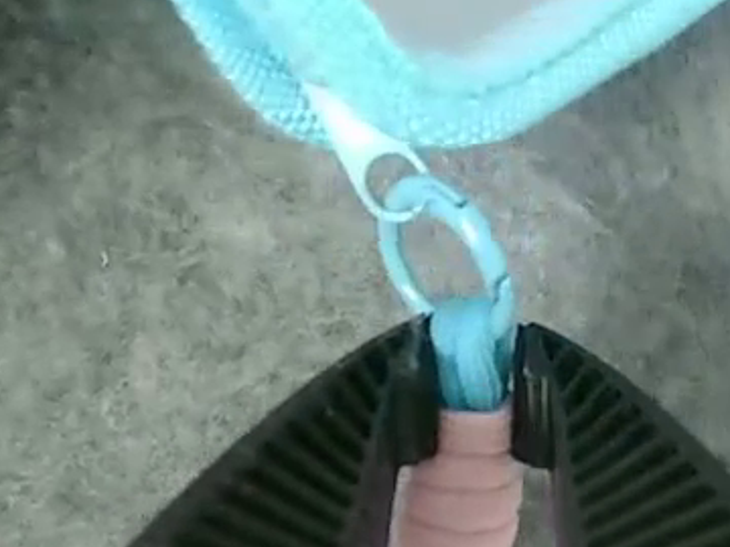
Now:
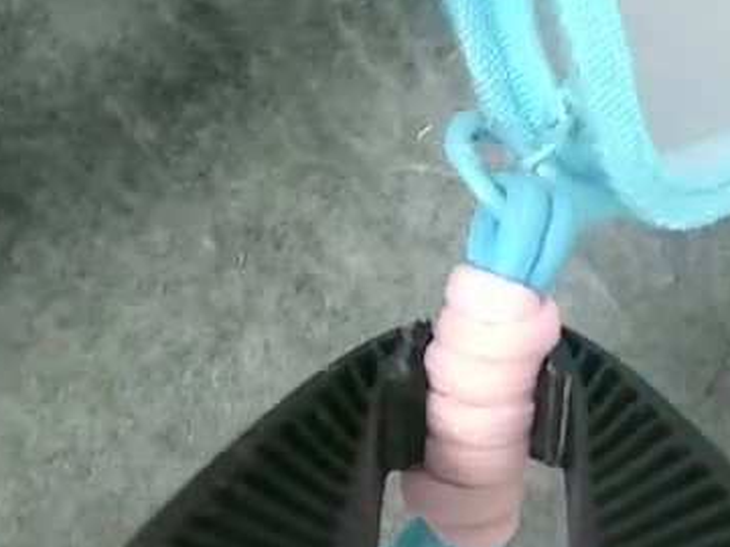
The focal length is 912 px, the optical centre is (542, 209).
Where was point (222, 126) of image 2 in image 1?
[37, 94]
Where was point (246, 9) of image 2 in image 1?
out of view
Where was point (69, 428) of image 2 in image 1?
out of view
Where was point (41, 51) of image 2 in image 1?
out of view
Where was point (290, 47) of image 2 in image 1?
out of view
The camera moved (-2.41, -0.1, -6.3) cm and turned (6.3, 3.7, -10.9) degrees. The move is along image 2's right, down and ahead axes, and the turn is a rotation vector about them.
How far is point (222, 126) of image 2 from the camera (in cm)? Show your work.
Match in image 1: (37, 94)
Lens distortion: small
Without the rotation = (37, 94) rotated by (-6.3, -3.7, 10.9) degrees = (-12, 91)
Shift in x = -12 - 222 = -234 px
Pixels from centre = -12 - 542 = -554 px
Depth = (focal length * move right - pixels from centre * move ahead) / shift = (912 * (-2.41) - (-554) * (-6.3)) / (-234) = (-2197.92 - 3490.2) / (-234) = -5688.12 / (-234) = 24.3 cm
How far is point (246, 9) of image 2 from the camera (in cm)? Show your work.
Match in image 1: out of view, so can't triangulate
Depth ~ 24.5 cm
